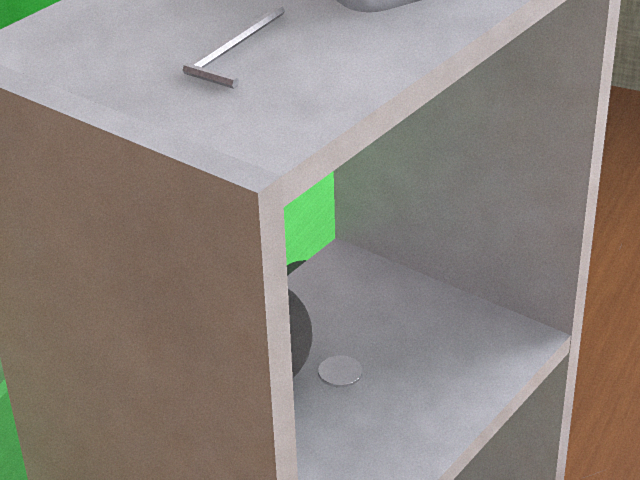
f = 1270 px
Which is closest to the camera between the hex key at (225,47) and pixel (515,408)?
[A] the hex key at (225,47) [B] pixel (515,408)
[A]
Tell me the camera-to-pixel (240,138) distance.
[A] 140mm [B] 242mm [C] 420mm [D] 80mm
[C]
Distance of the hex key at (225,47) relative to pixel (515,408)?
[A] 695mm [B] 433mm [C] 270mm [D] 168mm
[C]
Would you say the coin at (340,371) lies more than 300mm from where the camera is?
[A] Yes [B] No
[A]
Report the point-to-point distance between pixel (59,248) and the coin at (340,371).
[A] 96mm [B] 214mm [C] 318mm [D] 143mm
[B]
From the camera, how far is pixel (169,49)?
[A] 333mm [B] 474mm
[B]
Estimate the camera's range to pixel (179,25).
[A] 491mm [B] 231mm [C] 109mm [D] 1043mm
[A]
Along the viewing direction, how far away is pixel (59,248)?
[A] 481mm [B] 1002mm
[A]
